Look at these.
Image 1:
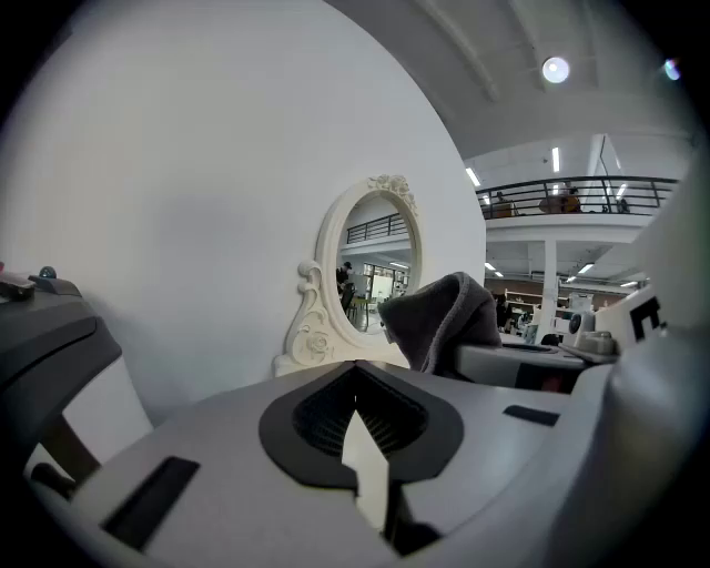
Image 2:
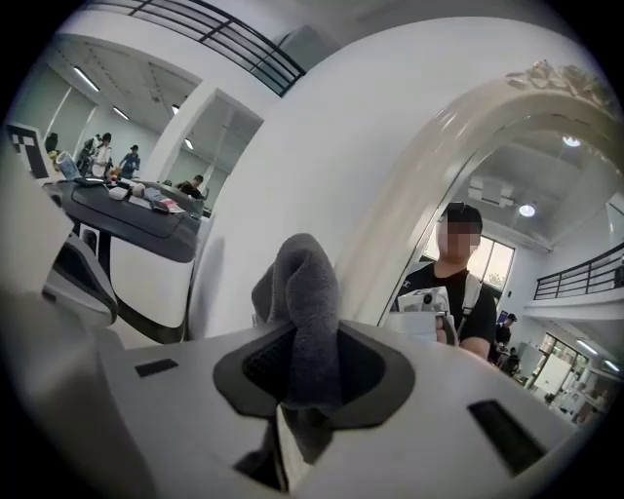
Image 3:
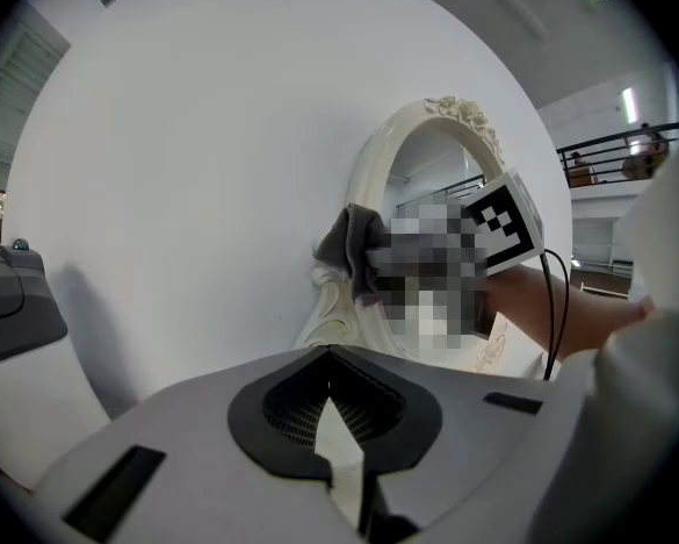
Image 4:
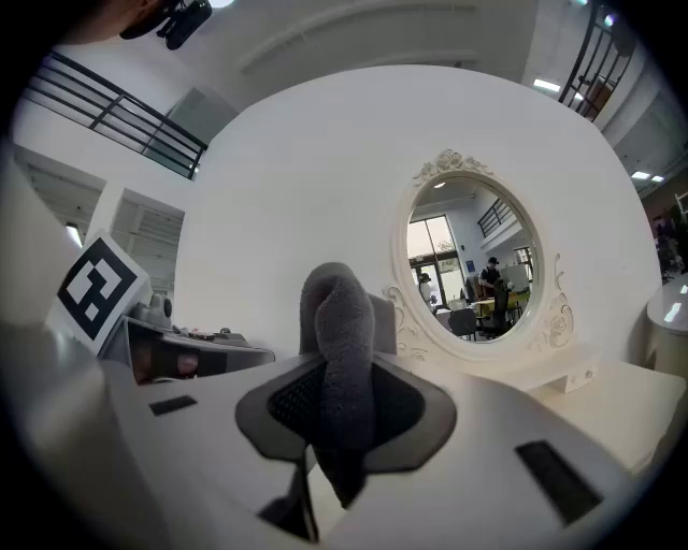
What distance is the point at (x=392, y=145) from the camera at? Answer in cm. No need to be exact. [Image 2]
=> 17 cm
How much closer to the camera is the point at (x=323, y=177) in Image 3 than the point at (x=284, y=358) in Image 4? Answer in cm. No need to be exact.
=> 34 cm
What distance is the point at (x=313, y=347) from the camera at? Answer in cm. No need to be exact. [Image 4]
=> 10 cm
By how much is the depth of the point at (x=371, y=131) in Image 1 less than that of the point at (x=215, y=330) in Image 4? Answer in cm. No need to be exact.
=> 24 cm
